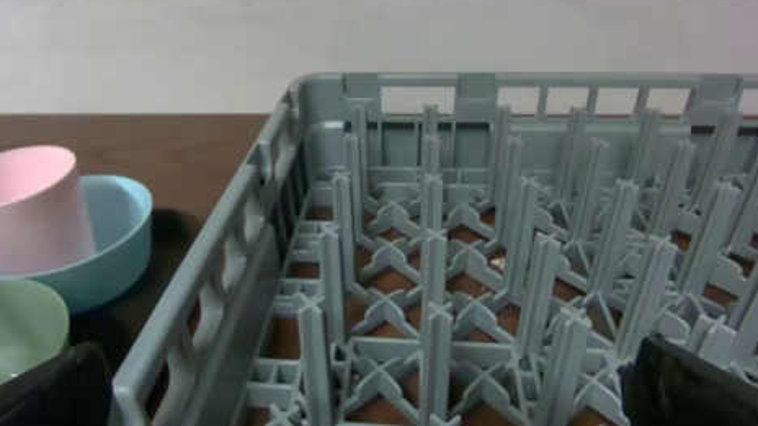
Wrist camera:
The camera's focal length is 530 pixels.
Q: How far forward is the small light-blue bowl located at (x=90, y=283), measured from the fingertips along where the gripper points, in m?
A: 0.21 metres.
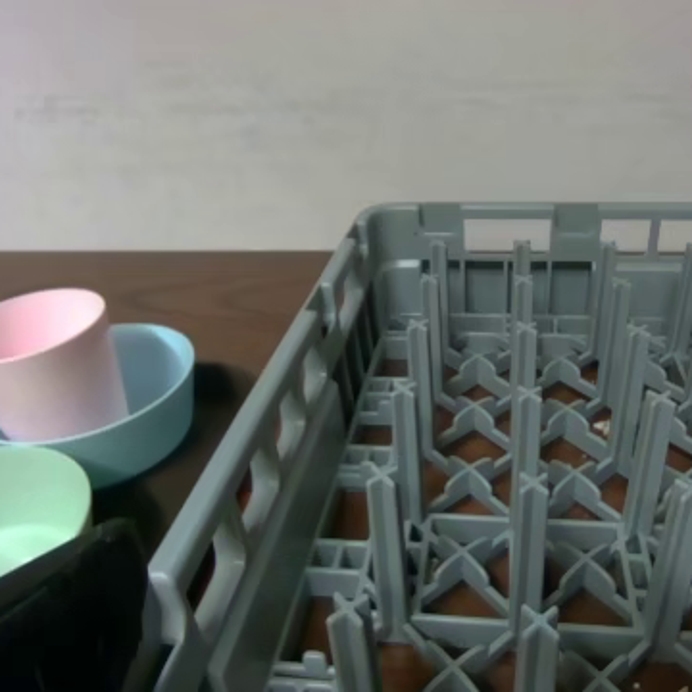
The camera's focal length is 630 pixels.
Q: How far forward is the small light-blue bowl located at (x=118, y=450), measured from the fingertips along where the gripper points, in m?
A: 0.21 metres.
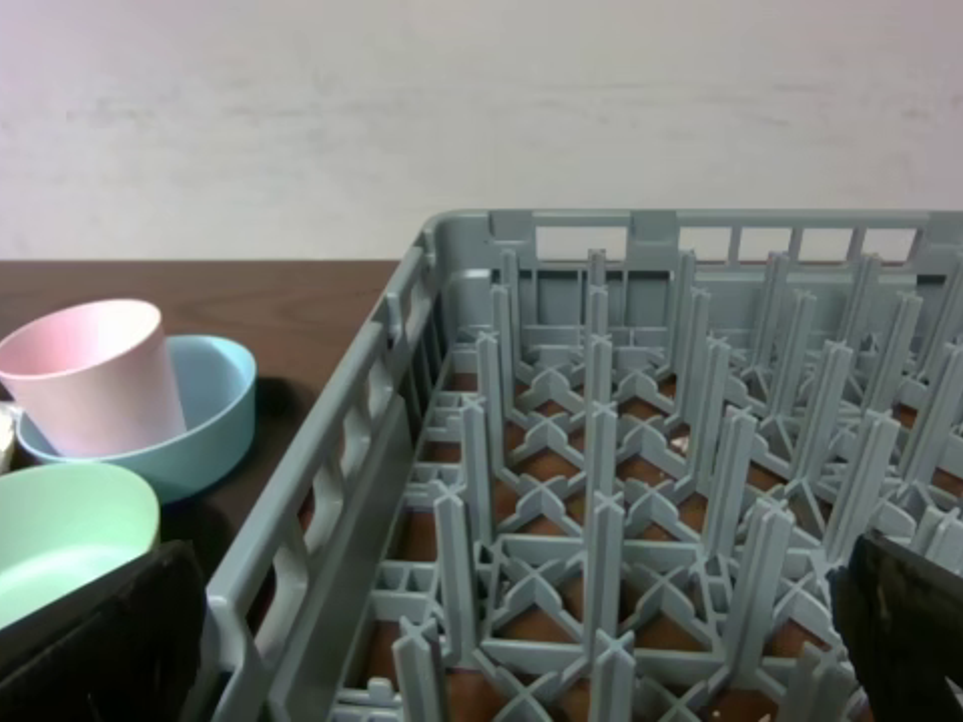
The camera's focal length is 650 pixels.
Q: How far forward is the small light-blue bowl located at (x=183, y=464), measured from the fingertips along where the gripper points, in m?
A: 0.21 metres.
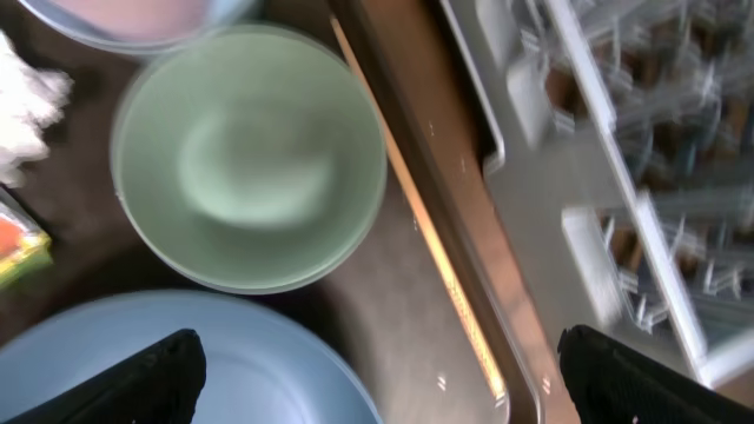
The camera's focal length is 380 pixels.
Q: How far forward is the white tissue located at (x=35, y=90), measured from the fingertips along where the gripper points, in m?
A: 0.11 metres.
